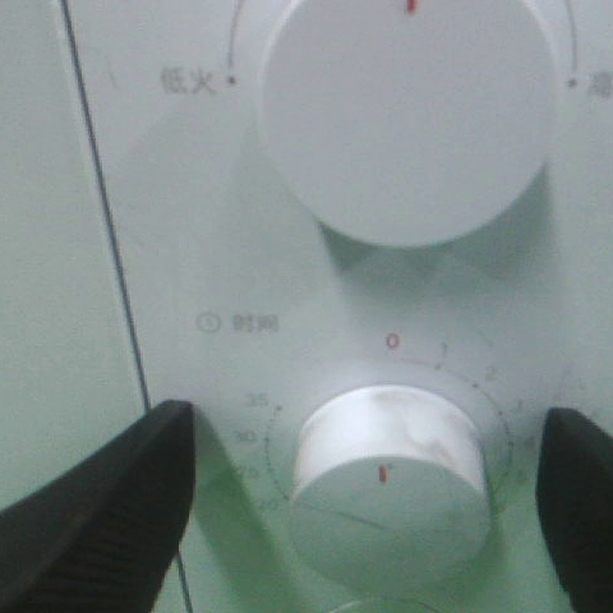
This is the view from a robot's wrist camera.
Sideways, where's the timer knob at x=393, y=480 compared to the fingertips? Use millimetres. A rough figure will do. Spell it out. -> Right three millimetres
